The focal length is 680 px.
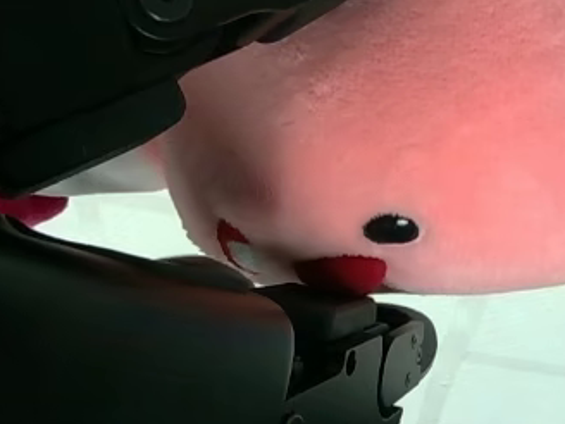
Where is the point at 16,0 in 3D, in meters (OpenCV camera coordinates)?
(-0.027, -0.022, 0.069)

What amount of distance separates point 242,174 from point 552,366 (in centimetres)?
26.5

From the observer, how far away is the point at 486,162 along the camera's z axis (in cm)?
11.7

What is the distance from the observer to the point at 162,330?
2.81 inches

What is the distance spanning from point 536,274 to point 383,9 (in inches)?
2.34

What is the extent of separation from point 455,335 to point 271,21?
27.0cm

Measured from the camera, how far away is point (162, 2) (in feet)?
0.246

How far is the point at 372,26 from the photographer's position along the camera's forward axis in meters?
0.110

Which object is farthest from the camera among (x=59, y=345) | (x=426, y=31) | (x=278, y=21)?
(x=426, y=31)

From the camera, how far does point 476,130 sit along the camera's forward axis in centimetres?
11.5

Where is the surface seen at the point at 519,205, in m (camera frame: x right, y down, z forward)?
(0.042, -0.001, 0.120)

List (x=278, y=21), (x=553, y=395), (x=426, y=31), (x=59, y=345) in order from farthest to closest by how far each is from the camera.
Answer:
(x=553, y=395) > (x=426, y=31) > (x=278, y=21) > (x=59, y=345)

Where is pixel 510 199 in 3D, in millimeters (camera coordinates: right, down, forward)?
(41, -2, 119)

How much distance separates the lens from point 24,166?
75 millimetres

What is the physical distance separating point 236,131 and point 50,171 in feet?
0.159

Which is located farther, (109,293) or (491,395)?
(491,395)

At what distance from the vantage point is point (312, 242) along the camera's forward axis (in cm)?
12.8

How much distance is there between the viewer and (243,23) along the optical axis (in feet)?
0.287

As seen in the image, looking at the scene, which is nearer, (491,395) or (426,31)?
(426,31)

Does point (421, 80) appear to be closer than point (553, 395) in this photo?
Yes

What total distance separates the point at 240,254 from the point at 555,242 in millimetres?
60

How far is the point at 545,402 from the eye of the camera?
0.364 metres

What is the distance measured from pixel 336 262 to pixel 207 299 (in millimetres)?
54
